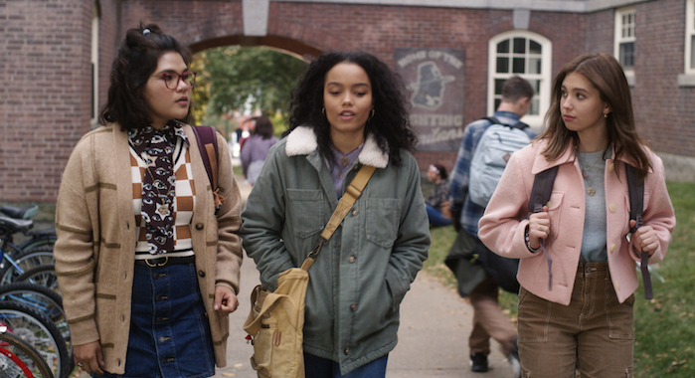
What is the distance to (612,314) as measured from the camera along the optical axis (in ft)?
10.5

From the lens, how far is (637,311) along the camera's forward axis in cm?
676

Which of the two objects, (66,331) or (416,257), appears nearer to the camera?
(416,257)

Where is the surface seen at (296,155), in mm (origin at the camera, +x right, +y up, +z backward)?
(-199, 131, -3012)

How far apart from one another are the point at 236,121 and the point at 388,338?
188 ft

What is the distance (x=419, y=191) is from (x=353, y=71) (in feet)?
1.85

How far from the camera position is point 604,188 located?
127 inches

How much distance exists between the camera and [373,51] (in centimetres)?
1588

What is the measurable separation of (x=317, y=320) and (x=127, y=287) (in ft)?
2.35

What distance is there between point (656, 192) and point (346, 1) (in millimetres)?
12846

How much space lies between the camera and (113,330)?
9.39ft

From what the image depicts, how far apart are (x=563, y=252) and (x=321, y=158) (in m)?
1.08

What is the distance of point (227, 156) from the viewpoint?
10.4ft

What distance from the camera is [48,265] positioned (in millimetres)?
6320

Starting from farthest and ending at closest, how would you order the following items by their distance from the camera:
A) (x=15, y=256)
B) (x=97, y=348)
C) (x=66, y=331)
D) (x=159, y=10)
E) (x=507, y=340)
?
(x=159, y=10)
(x=15, y=256)
(x=66, y=331)
(x=507, y=340)
(x=97, y=348)

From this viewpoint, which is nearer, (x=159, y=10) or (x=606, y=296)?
(x=606, y=296)

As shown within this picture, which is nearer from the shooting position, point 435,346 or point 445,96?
point 435,346

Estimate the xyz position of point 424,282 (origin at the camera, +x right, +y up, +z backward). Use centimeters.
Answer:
(92, -112, -921)

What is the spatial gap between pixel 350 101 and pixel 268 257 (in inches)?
26.8

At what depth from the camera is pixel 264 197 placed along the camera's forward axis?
302 centimetres

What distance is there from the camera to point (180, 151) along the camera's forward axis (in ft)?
9.92

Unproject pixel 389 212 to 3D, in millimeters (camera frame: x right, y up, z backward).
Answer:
(161, -90, -2961)

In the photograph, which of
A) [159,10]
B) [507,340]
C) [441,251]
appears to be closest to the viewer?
[507,340]
